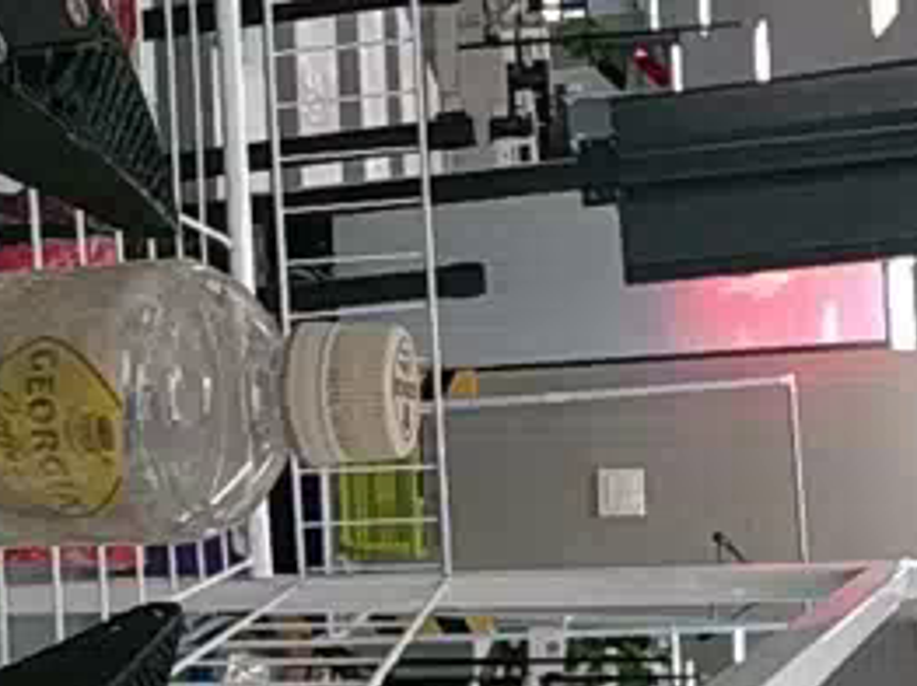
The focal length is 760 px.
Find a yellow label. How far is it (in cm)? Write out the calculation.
Location: (47, 428)
Endpoints: (40, 337), (40, 512)
Size in the image = 512 - 337 = 175 px
Real size ≈ 3.5 cm
Distance from the camera = focal length · real size / size in the image = 760 · 3.5 / 175 = 15.2 cm
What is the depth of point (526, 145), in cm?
846.0
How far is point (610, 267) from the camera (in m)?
2.07
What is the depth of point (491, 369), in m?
2.18
